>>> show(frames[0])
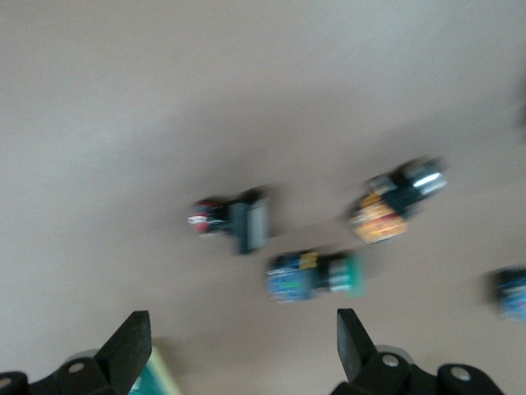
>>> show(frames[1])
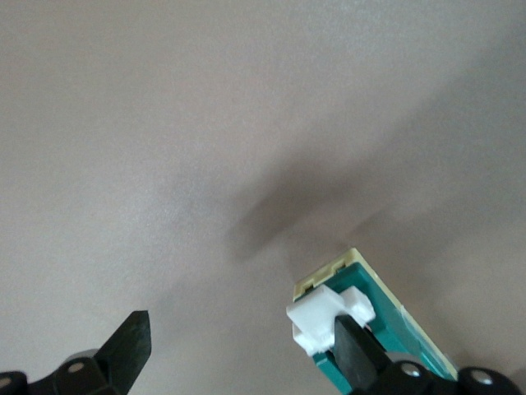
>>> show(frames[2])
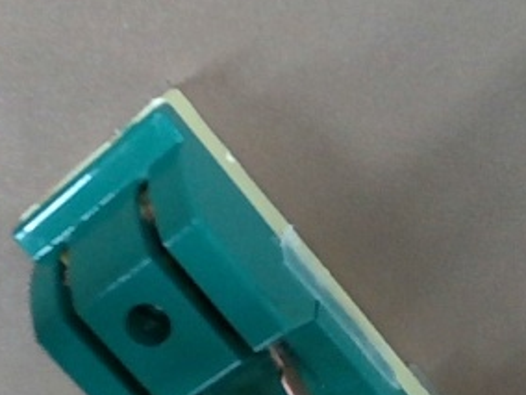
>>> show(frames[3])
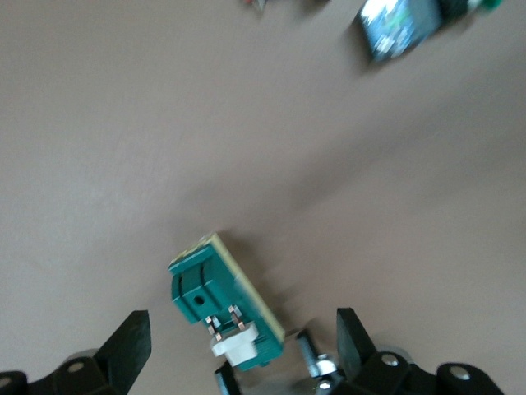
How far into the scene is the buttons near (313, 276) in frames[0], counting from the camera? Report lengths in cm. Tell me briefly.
Around 27.5 centimetres.
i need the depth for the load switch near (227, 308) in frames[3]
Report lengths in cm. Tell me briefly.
Looks like 25.3 centimetres.
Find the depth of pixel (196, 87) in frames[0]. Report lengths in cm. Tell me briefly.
Around 25.5 centimetres.
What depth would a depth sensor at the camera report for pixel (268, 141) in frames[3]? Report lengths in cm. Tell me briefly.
Estimated at 24.7 centimetres.
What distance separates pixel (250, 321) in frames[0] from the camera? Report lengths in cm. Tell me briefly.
Approximately 33.5 centimetres.
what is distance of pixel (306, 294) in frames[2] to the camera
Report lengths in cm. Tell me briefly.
Somewhere near 14.0 centimetres.
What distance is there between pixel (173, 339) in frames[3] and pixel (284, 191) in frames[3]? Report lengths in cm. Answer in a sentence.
I'd say 18.8 centimetres.
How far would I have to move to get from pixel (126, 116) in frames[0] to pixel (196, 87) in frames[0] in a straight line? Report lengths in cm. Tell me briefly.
approx 6.8 centimetres
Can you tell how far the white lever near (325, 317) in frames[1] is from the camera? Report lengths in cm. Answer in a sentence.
I'd estimate 14.2 centimetres.
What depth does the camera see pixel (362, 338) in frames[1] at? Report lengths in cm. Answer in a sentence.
I'd estimate 12.0 centimetres.
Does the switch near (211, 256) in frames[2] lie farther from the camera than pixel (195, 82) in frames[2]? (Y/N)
N
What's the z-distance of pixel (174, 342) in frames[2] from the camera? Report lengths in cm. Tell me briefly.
Looks like 12.1 centimetres.
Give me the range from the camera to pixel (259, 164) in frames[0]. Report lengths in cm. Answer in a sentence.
The depth is 27.2 centimetres.
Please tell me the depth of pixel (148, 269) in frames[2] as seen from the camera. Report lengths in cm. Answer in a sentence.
The depth is 11.7 centimetres.
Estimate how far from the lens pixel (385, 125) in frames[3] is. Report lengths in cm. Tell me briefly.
Maybe 23.5 centimetres.
